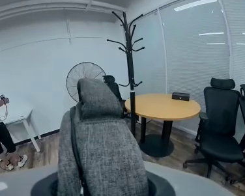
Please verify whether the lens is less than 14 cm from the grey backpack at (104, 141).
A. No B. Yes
B
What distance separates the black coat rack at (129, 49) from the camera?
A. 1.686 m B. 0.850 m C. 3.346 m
B
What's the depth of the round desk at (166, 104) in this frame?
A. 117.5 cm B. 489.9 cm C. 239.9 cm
A
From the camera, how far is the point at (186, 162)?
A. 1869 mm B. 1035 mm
B
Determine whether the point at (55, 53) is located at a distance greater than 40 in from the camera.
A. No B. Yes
B
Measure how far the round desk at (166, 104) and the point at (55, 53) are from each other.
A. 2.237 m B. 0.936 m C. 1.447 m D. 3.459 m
A
